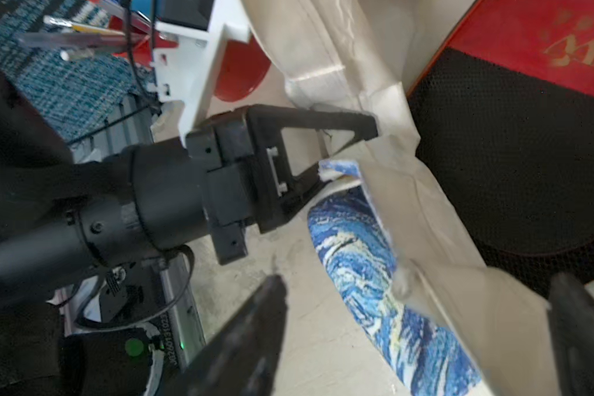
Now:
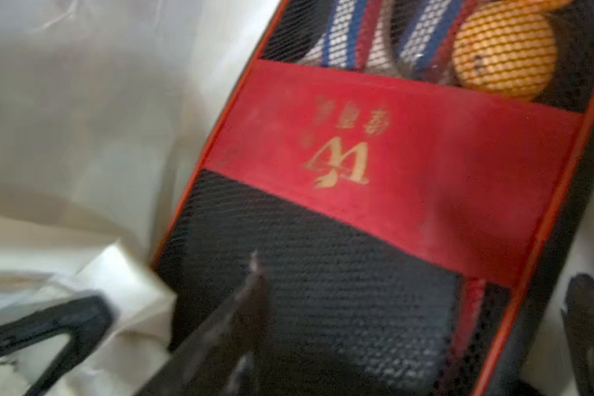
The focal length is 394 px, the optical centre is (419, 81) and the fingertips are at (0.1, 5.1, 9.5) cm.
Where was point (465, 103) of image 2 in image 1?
out of view
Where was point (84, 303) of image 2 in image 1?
[366, 117]
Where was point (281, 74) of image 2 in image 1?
out of view
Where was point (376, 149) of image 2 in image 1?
out of view
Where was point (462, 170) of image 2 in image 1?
out of view
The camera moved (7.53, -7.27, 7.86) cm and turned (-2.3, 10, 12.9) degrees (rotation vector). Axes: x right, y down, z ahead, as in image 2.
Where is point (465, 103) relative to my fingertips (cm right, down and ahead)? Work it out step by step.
In image 1: out of view, so can't triangulate
Depth ≈ 14.8 cm
Right of the camera = (x − centre x) × depth ÷ focal length = (465 − 419) × 14.8 ÷ 394 = 1.7 cm
Down from the camera = (y − centre y) × depth ÷ focal length = (103 − 81) × 14.8 ÷ 394 = 0.8 cm
From the fingertips = (right, down, depth) − fingertips = (1.7, 0.8, 14.8) − (0.1, 5.1, 9.5) = (1.6, -4.3, 5.3) cm
Between the fingers? no
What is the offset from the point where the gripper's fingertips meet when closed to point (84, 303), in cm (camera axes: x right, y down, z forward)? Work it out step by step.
In image 1: (366, 117)
Lens distortion: small
Without the rotation = (366, 117) rotated by (2.3, -10, -12.9) degrees = (303, 121)
Disparity in x = 303 − 84 = 219 px
Pixels from centre = 303 − 419 = -116 px
Depth = (focal length × move right − pixels from centre × move ahead) ÷ disparity = (394 × 7.53 − (-116) × 7.86) ÷ 219 = (2966.82 − (-911.76)) ÷ 219 = 3878.58 ÷ 219 = 17.7 cm
Right of the camera ≈ -15.1 cm
Down from the camera ≈ 9.3 cm
From the fingertips = (right, down, depth) − fingertips = (-15.1, 9.3, 17.7) − (0.1, 5.1, 9.5) = (-15.2, 4.2, 8.2) cm
Between the fingers? no
